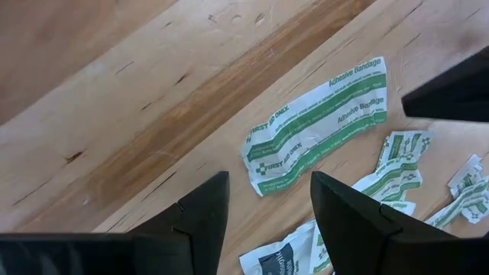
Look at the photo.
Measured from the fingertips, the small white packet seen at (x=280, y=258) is 2.2 inches away.
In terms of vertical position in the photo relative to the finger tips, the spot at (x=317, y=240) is further down.
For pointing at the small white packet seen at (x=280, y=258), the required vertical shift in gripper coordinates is down.
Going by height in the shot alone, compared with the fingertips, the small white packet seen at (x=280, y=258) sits lower.
